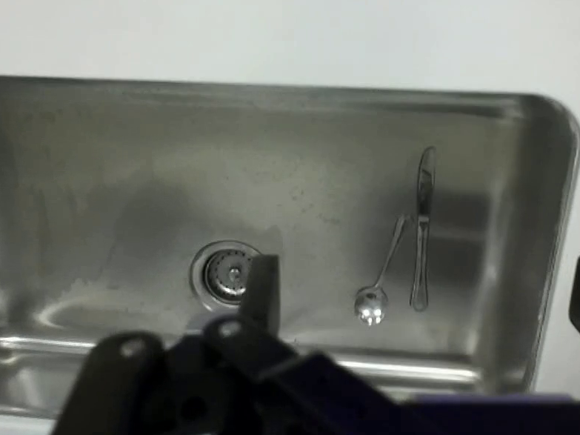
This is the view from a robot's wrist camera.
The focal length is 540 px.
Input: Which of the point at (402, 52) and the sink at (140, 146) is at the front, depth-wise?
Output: The point at (402, 52).
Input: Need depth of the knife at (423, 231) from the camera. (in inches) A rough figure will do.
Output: Around 26 inches.
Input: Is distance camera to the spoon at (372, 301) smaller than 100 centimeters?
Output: Yes.
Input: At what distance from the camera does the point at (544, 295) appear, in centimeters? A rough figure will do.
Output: Around 56 centimeters.
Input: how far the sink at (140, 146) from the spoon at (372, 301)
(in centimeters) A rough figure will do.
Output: Around 35 centimeters.
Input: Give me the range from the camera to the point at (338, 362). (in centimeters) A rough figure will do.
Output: Around 74 centimeters.
